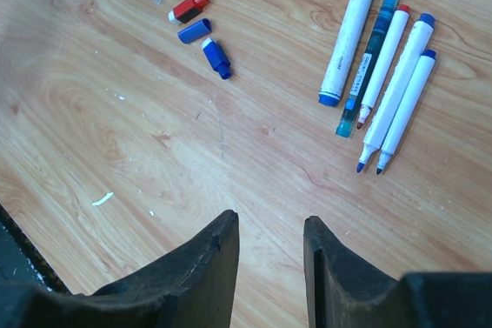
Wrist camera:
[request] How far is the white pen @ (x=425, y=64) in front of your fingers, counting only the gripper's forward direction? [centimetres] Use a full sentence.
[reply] The fingertips would draw level with the white pen @ (x=425, y=64) after a forward move of 13 cm.
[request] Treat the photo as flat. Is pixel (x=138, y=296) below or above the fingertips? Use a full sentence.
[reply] Pixel (x=138, y=296) appears below the fingertips in the photo.
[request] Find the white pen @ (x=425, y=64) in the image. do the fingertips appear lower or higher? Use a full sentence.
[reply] The fingertips are lower in the image.
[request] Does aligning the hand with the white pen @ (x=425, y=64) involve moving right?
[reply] Yes
